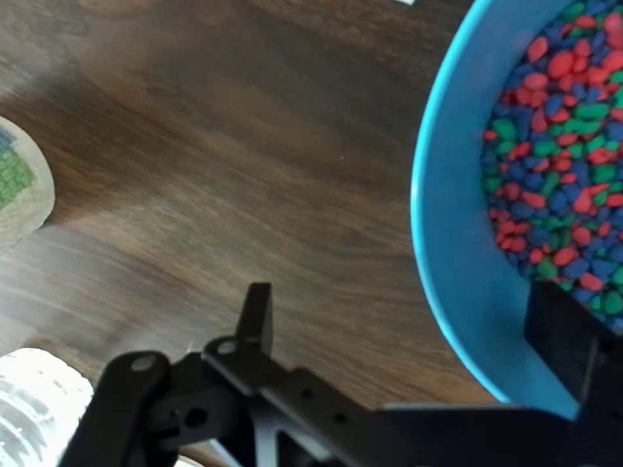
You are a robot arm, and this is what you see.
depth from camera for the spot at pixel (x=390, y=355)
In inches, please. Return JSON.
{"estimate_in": 8.8}
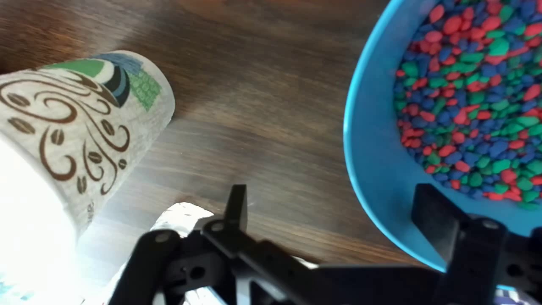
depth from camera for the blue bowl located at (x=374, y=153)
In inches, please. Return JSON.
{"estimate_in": 6.0}
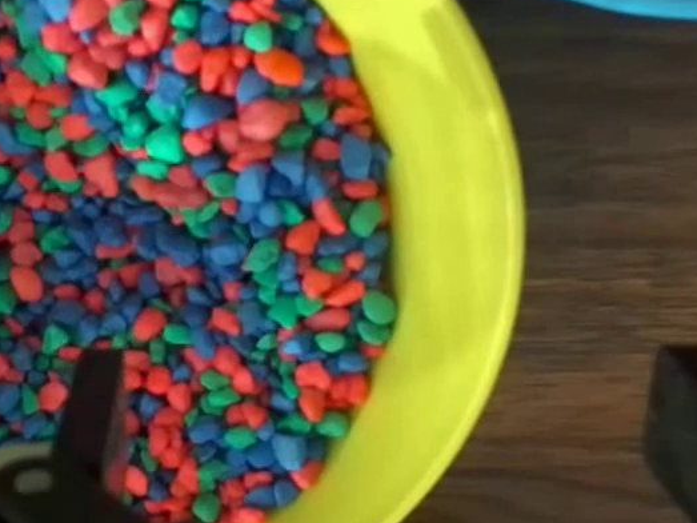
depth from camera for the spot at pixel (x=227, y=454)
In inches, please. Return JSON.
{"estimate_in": 8.5}
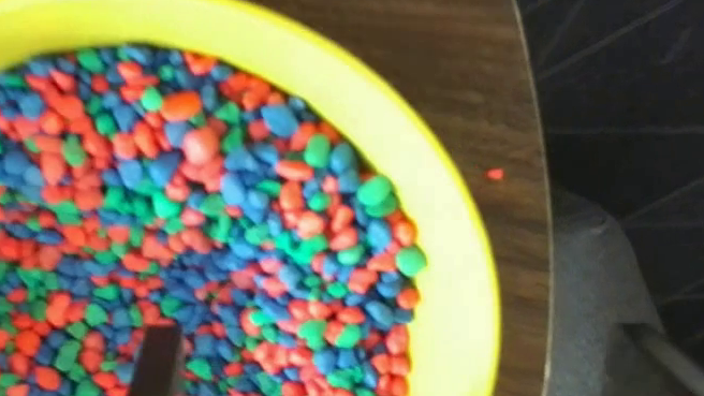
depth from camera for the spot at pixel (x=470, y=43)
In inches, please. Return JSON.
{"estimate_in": 9.3}
